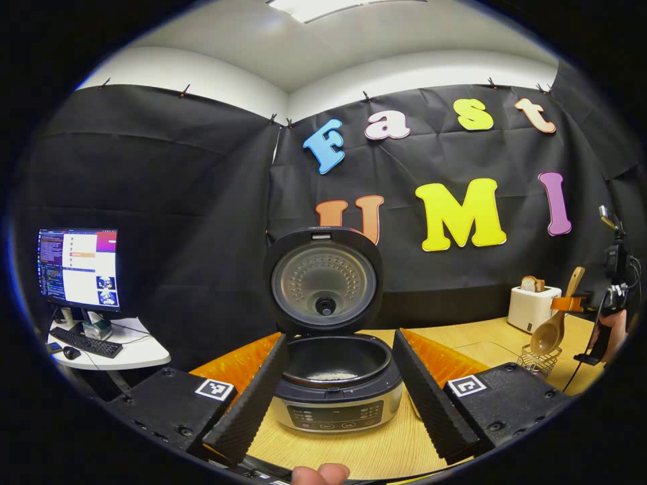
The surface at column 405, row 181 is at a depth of 78.9 centimetres.
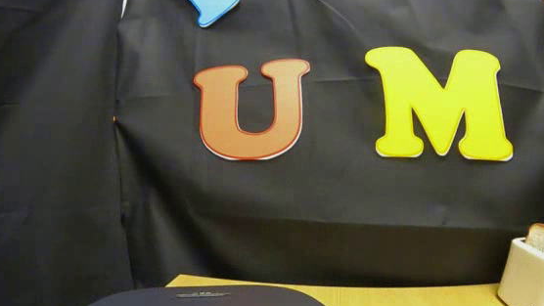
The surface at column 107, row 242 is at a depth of 80.6 centimetres.
